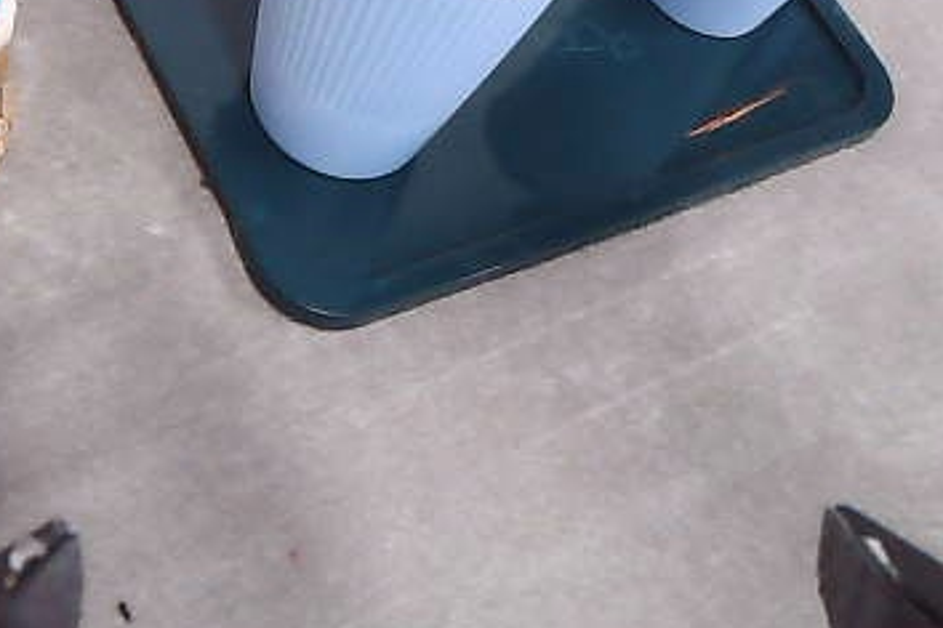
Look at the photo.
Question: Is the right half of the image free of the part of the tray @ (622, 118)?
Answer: no

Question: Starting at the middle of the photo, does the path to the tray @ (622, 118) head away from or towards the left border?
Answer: away from

